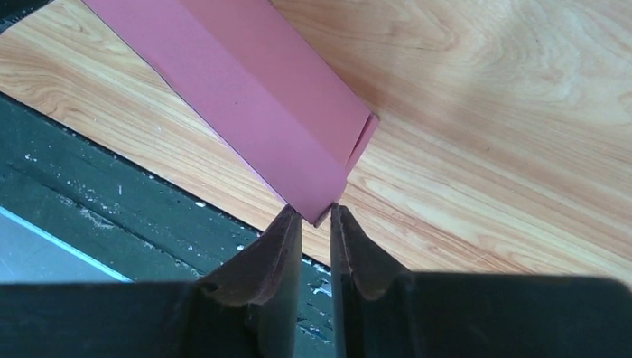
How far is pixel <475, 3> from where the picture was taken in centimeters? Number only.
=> 17.4
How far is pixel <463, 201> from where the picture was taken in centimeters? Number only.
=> 22.1
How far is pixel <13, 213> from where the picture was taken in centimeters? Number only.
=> 35.3
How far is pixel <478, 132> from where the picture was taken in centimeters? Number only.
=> 20.1
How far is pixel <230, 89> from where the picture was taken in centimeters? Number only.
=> 13.8
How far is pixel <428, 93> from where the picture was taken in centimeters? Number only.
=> 19.9
